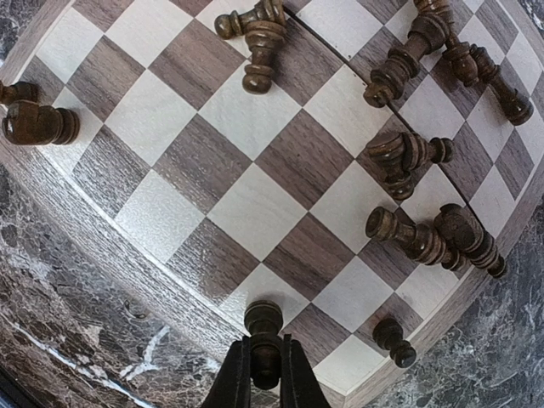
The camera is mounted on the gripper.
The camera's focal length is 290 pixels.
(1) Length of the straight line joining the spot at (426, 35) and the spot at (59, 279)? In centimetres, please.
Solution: 23.3 centimetres.
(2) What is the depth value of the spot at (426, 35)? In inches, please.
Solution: 3.8 inches.
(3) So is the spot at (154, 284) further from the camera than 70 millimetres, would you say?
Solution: Yes.
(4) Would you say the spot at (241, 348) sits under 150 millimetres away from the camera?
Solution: Yes.
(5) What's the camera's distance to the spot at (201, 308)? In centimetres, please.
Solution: 12.6 centimetres.
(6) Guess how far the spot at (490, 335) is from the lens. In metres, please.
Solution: 0.171 metres.
